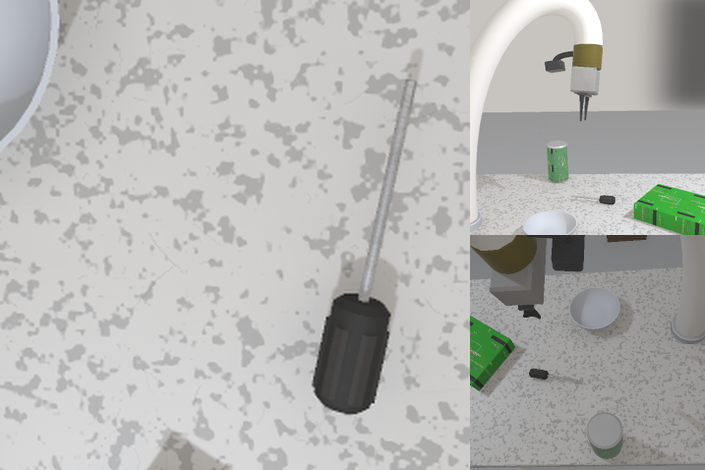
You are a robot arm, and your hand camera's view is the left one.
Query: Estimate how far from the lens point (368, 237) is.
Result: Looks like 0.381 m.
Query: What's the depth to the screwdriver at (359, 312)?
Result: Somewhere near 0.365 m.
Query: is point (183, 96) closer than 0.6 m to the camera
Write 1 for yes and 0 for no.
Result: 1
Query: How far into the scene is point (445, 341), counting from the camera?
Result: The depth is 0.388 m.
